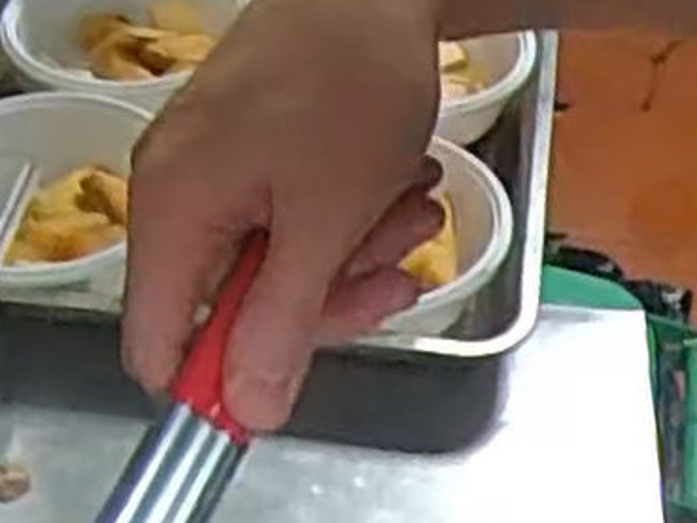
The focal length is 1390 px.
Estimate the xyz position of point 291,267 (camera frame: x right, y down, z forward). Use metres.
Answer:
(-0.014, 0.001, 0.351)

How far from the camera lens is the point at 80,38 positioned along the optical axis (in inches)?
40.01

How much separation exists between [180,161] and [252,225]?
0.025m

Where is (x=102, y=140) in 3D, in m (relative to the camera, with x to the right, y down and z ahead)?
(-0.158, -0.078, 0.895)

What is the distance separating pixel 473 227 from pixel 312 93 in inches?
20.24

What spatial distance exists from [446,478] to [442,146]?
21.8 cm

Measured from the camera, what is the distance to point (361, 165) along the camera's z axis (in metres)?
0.349

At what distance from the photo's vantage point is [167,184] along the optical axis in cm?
35.7

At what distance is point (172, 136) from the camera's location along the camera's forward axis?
13.90 inches

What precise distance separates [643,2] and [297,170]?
0.123m

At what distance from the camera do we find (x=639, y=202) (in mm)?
2146

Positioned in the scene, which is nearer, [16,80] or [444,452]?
[444,452]

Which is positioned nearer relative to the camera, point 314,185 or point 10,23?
point 314,185

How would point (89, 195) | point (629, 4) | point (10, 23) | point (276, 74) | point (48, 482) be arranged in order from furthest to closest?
point (10, 23), point (89, 195), point (48, 482), point (629, 4), point (276, 74)

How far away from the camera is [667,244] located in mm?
2205

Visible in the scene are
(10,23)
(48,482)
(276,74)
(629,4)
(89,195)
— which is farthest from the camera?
(10,23)

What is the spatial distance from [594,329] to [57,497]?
1.087 feet

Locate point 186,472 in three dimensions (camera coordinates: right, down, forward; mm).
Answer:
(-42, 55, 361)

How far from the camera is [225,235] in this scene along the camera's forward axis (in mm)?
359

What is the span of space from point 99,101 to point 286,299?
57.4 centimetres

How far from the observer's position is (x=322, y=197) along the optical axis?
0.350 m

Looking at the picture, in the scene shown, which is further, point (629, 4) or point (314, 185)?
point (629, 4)

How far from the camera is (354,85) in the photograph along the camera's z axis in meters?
0.345
